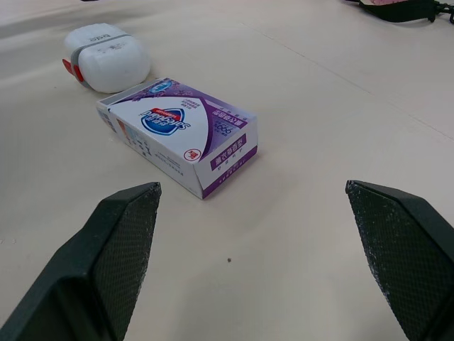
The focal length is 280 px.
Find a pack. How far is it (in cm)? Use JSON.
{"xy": [181, 131], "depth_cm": 18.0}
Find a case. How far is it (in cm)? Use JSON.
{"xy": [107, 56], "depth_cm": 24.9}
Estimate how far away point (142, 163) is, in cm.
20.4
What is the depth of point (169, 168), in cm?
18.4
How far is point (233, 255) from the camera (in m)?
0.15
